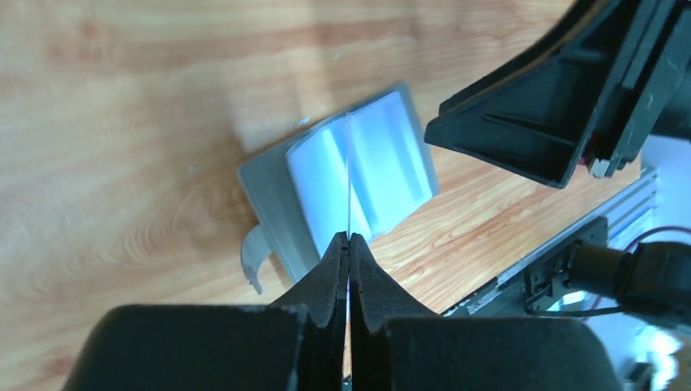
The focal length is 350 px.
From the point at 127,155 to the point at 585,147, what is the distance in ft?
0.805

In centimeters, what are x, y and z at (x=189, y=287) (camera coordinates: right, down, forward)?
(-10.1, 5.5, 21.8)

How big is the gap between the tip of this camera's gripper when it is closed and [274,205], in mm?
94

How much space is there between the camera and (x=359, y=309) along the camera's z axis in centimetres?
7.4

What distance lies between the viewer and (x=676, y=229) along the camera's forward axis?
0.582m

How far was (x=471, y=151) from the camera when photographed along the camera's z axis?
205mm

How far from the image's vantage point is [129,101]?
0.188m

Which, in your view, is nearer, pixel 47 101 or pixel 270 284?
pixel 47 101

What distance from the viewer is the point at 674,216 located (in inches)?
23.94

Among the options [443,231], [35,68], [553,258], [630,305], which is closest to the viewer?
[35,68]

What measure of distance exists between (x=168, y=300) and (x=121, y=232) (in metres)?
0.049

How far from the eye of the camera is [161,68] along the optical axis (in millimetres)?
195

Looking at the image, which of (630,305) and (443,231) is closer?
(443,231)

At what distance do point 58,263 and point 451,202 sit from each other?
29.6 centimetres

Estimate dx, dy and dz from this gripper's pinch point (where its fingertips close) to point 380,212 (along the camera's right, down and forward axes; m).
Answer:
(0.024, -0.007, 0.124)

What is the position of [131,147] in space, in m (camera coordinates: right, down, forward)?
(-0.121, -0.029, 0.192)

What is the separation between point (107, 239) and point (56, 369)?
0.073 m

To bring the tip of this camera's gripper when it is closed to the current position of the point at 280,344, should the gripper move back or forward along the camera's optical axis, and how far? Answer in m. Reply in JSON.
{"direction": "back", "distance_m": 0.118}

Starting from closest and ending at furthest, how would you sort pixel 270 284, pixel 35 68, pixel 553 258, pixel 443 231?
pixel 35 68, pixel 270 284, pixel 443 231, pixel 553 258

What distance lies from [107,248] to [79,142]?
5.7cm

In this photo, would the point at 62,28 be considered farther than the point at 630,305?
No

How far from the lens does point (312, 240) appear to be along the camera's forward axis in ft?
0.811

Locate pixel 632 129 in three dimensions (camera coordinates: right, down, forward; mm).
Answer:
(132, -33, 164)

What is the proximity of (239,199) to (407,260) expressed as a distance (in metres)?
0.160

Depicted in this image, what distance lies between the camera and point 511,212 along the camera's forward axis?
1.292 ft

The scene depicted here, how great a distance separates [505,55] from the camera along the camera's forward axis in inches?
13.95

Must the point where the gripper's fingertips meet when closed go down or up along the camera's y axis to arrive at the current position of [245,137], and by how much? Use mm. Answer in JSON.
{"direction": "up", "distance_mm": 57}
